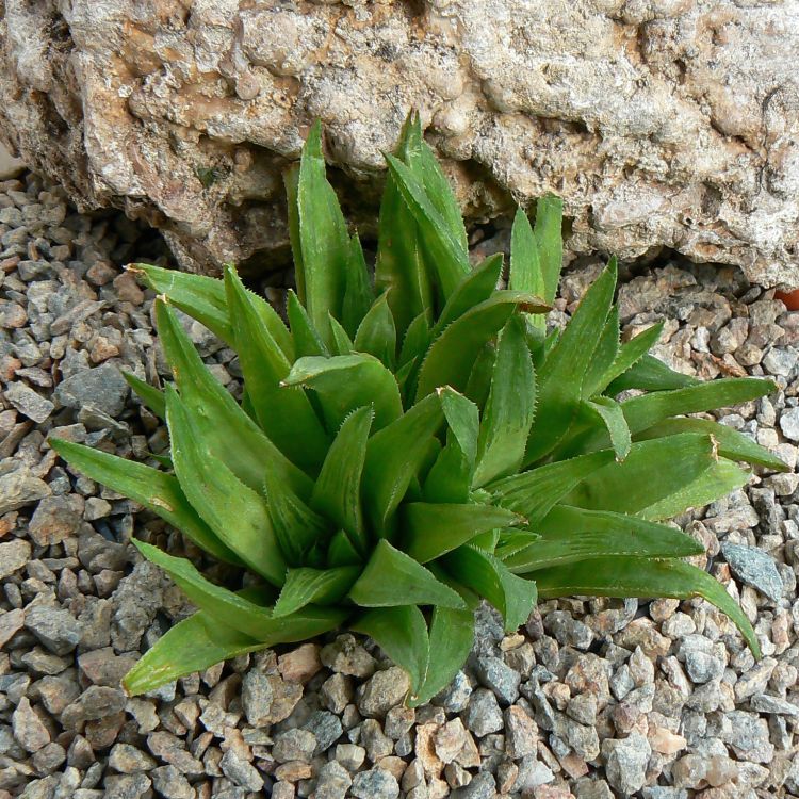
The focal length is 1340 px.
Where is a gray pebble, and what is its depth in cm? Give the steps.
Pixel: (95, 390)
Edge pixels: (55, 391), (127, 389)
Apparent span = sqrt((127 - 55)^2 + (391 - 389)^2) = 72 px
Physical span: about 1.9 cm
Depth = focal length * physical span / apparent span = 1340 * 1.9 / 72 = 35.4 cm
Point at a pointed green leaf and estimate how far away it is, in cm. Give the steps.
Pixel: (401, 251)
Edge pixels: (407, 360), (409, 117)
Apparent span = sqrt((409 - 407)^2 + (360 - 117)^2) = 243 px
Physical span: about 6.2 cm
Depth = focal length * physical span / apparent span = 1340 * 6.2 / 243 = 34.2 cm
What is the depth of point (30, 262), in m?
0.400
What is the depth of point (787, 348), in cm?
40.2
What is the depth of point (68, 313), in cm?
38.4
